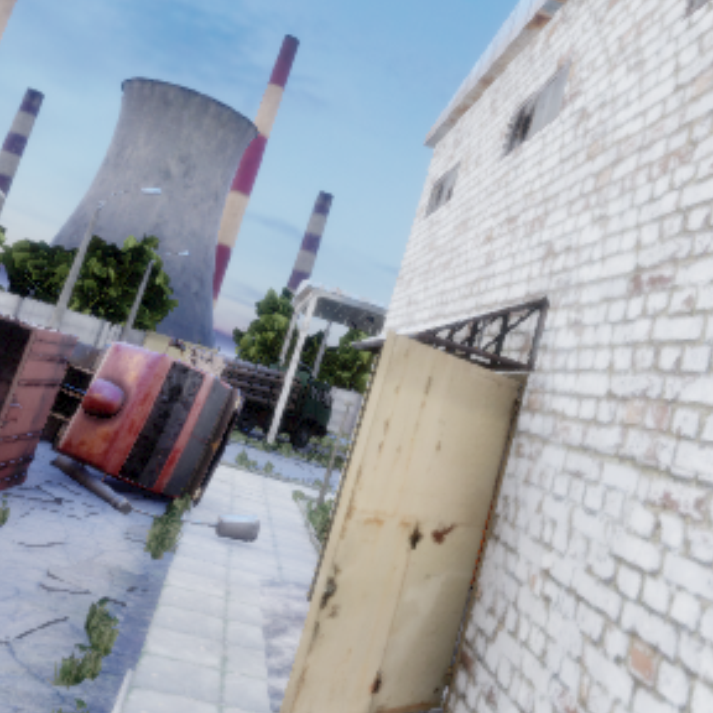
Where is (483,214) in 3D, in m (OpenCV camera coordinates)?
(2.41, -2.72, 14.44)

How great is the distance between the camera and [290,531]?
20576 mm

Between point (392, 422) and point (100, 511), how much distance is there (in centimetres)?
1027

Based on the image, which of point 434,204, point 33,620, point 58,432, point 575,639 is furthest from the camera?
point 58,432

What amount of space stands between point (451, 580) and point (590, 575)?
272 cm

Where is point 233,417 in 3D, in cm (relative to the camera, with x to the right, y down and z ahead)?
(-297, 133, 2048)

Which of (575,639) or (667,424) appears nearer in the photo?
(667,424)

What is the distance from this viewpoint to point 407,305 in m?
19.5

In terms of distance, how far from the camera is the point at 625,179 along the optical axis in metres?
8.51

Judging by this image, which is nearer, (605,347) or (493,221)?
(605,347)

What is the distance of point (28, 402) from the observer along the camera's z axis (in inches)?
624

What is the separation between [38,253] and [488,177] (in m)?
50.5

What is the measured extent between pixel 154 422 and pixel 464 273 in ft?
31.0

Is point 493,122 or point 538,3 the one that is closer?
point 538,3

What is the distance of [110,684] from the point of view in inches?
363

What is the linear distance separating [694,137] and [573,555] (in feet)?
13.5

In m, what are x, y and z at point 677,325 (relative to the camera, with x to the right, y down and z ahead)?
(2.78, -0.29, 6.71)

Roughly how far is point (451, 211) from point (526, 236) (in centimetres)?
603

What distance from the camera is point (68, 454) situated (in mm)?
18897

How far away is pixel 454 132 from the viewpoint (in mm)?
19903

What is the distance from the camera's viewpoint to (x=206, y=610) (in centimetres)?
1260

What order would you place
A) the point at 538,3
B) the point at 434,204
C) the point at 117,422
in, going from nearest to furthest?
1. the point at 538,3
2. the point at 117,422
3. the point at 434,204

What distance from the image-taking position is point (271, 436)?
39.4m
